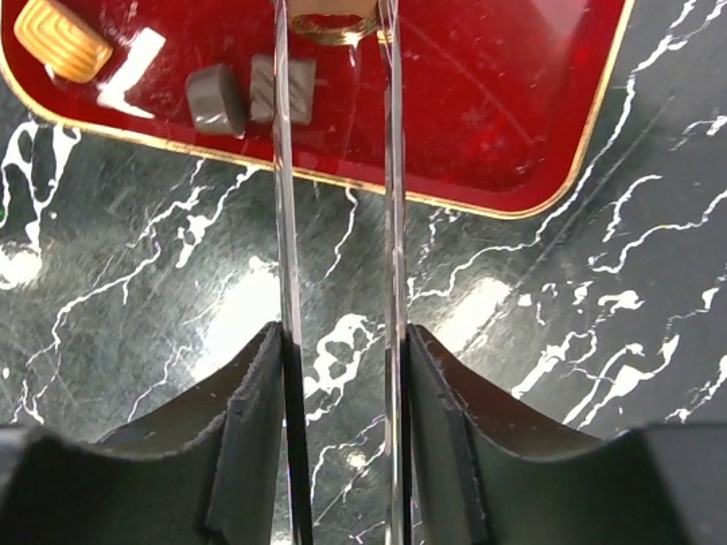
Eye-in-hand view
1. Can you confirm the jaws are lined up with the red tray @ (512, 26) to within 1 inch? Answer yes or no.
No
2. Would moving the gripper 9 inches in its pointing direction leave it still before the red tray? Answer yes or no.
No
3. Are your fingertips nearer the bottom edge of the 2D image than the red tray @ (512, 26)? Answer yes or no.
Yes
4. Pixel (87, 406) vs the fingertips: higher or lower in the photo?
Lower
